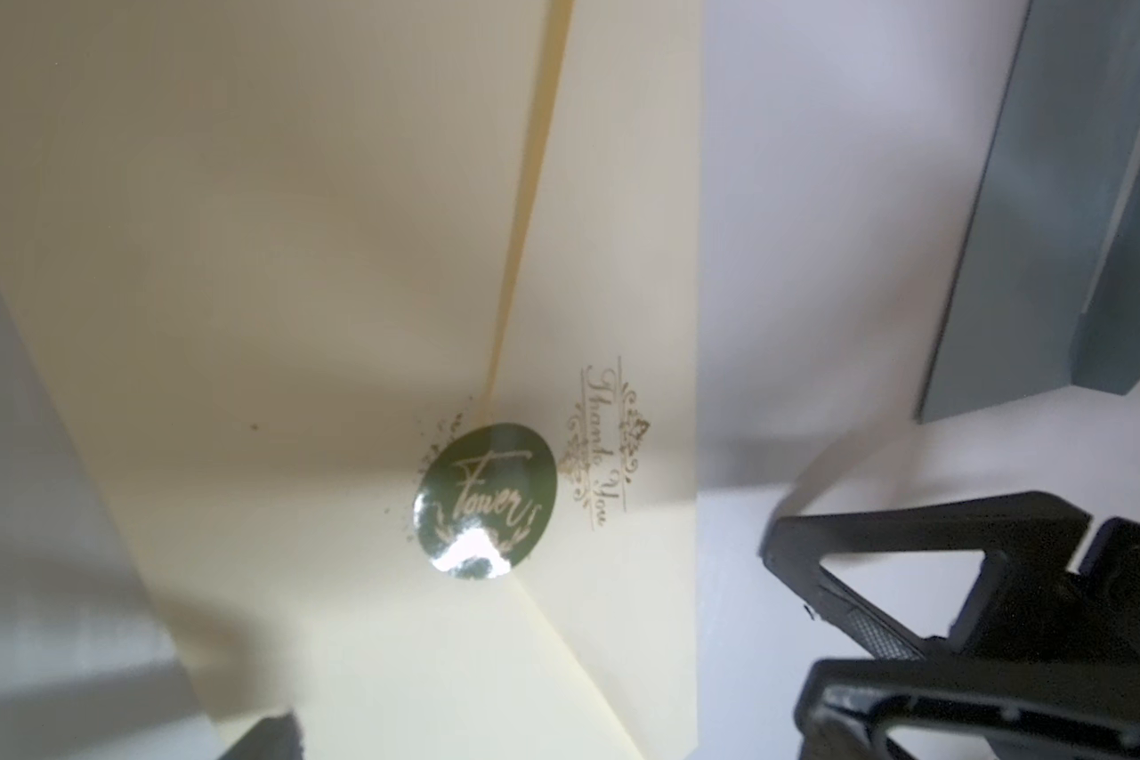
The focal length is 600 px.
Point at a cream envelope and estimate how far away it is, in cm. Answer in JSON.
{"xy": [219, 78], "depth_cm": 7.5}
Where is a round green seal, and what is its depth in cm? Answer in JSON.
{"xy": [486, 490], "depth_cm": 11.6}
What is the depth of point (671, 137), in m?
0.110
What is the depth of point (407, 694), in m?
0.123
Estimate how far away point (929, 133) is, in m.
0.148
